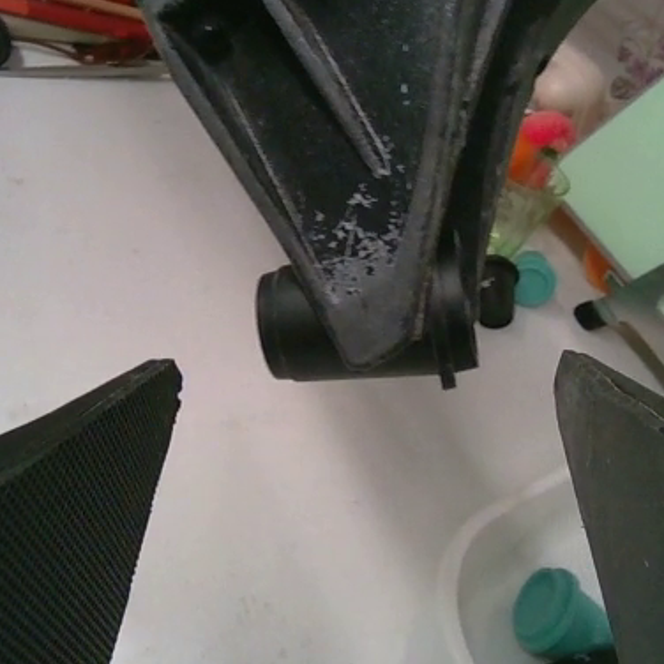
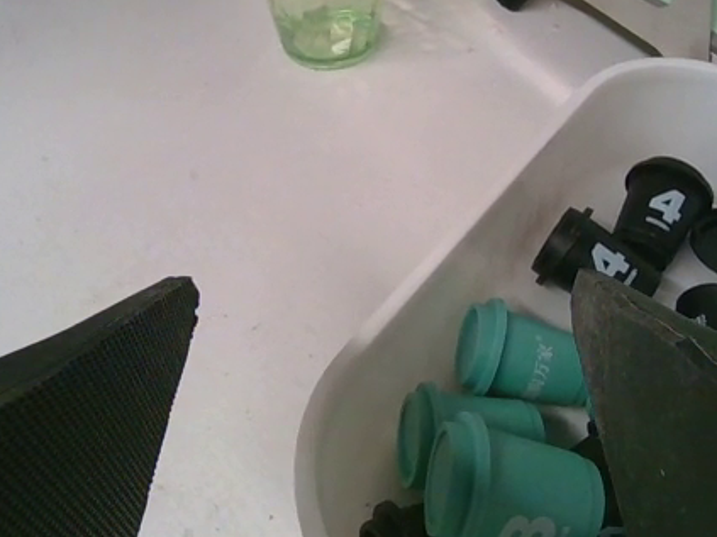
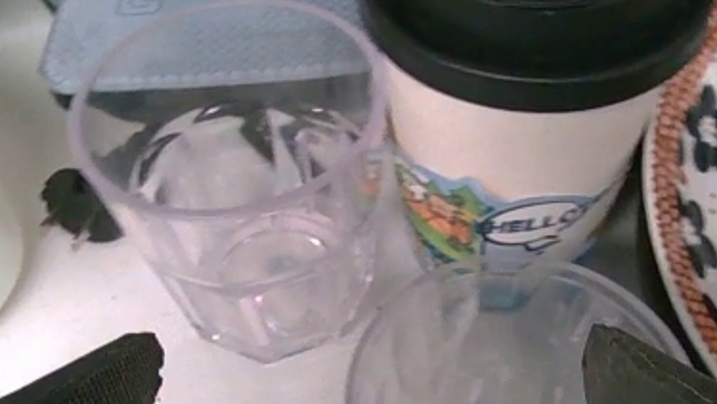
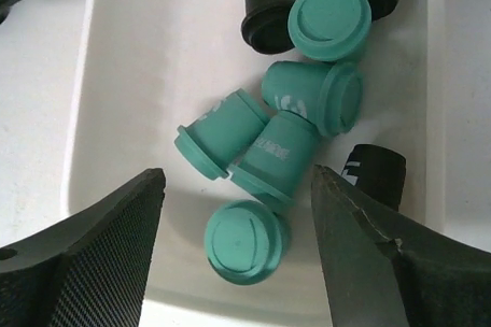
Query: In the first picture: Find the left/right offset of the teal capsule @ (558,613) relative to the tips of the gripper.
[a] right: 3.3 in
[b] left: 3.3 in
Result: a
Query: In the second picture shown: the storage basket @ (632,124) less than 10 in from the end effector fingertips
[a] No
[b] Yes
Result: b
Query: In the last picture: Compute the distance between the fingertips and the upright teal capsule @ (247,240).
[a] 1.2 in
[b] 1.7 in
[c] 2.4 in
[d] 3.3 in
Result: b
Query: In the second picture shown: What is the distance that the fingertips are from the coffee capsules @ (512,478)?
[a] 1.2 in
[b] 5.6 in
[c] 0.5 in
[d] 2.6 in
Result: d
